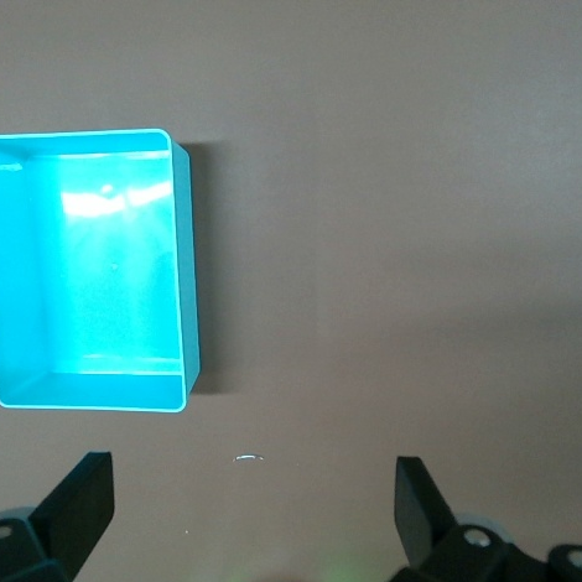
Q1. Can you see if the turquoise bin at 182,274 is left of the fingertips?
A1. yes

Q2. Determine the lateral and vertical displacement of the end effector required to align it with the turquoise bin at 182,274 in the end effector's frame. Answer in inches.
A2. 4.4 inches to the left, then 2.4 inches up

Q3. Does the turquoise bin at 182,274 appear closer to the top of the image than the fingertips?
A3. yes

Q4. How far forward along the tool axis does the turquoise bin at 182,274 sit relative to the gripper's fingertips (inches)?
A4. 16.2 inches

